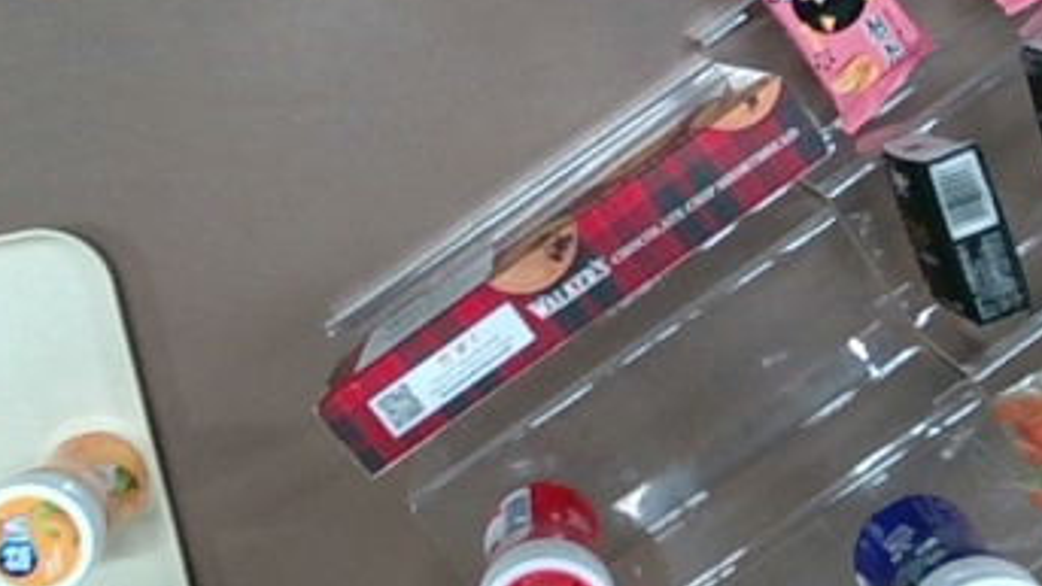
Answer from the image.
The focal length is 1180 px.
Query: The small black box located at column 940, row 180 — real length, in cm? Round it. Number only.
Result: 8
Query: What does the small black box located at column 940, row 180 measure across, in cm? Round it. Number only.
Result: 4
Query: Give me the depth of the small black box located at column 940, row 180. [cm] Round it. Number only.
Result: 46
